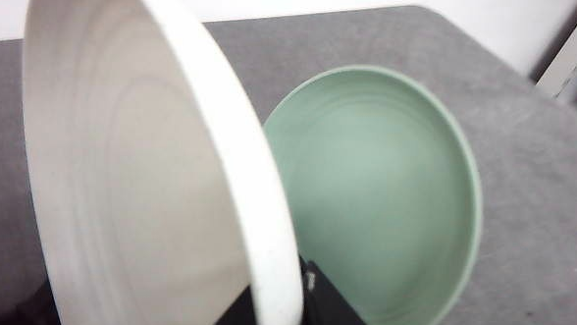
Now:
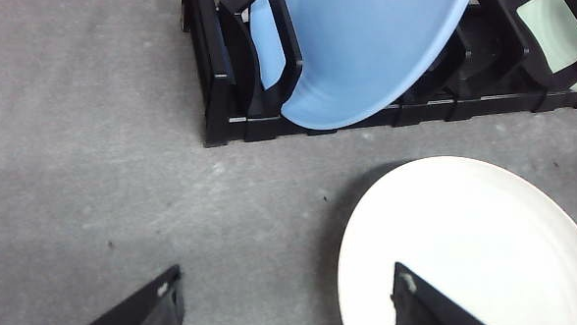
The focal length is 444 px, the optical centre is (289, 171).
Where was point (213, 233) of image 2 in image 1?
out of view
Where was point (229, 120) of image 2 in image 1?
out of view
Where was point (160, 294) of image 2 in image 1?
on the gripper
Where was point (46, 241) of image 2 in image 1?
out of view
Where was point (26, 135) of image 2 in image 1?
out of view
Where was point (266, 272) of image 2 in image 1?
out of view
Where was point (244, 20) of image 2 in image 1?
out of view
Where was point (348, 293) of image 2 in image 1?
out of view
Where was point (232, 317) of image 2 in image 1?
out of view
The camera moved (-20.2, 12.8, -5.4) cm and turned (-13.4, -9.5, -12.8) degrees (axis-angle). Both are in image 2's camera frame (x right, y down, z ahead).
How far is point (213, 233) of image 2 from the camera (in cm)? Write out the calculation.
Same point in image 1: out of view, so can't triangulate
Depth: about 29.5 cm
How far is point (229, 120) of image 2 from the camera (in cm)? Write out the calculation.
Same point in image 1: out of view, so can't triangulate
Depth: about 30.7 cm
